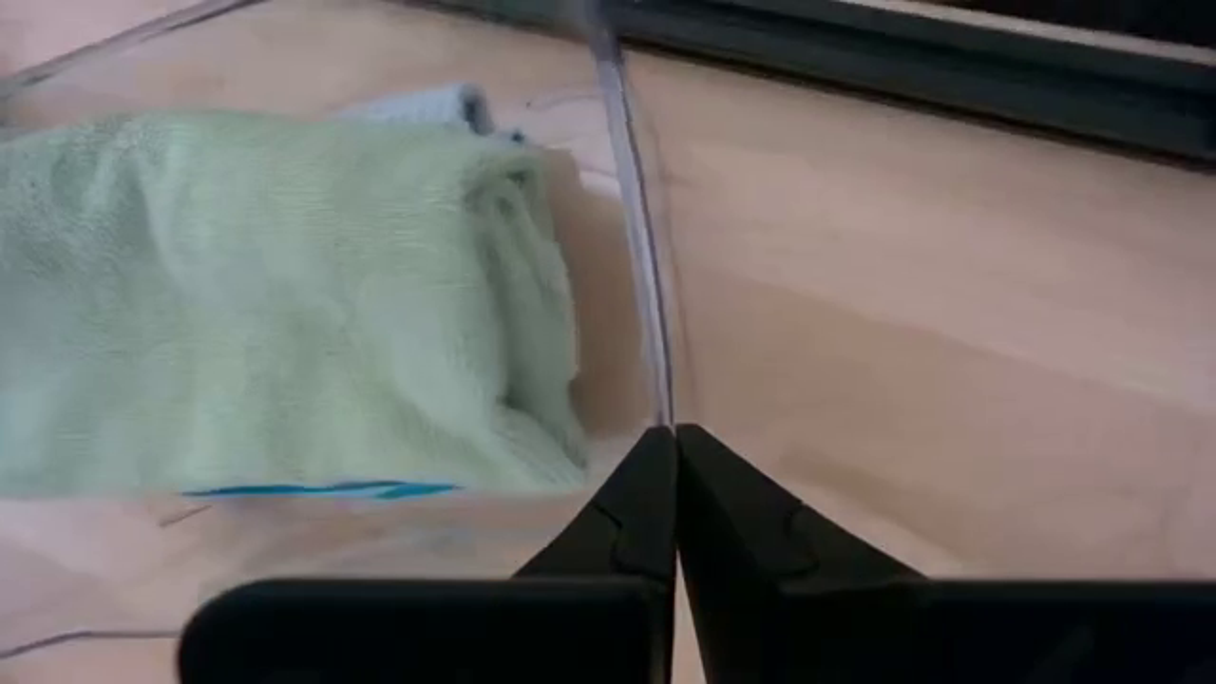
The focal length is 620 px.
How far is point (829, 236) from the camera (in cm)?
18.3
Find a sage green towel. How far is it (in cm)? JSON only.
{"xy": [289, 320], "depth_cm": 18.0}
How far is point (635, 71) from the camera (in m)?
0.19
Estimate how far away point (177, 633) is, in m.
0.26
